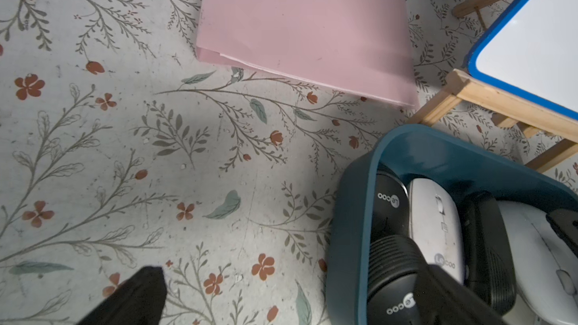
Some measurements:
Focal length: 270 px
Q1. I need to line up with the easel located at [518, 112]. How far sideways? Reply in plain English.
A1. For the easel located at [518, 112]: 18.6 centimeters to the right.

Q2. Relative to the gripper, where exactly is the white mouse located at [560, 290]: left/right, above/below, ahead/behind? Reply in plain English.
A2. Head 20.6 centimeters to the right, 10.4 centimeters down and 6.4 centimeters forward.

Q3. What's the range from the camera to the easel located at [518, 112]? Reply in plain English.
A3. About 21.3 centimeters from the camera.

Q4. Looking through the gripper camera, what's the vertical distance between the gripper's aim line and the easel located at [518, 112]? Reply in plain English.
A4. Just 0.2 centimeters up.

